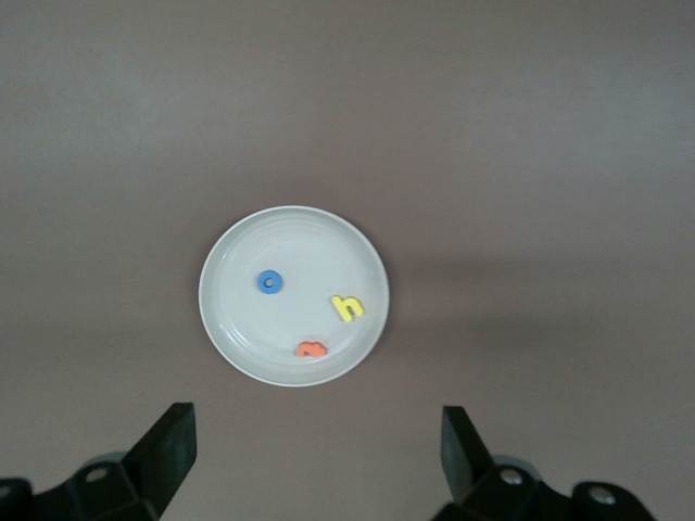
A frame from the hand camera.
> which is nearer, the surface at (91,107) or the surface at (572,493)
the surface at (572,493)
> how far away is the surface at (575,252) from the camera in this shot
47 cm
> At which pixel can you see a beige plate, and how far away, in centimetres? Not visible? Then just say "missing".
(294,240), 45 cm
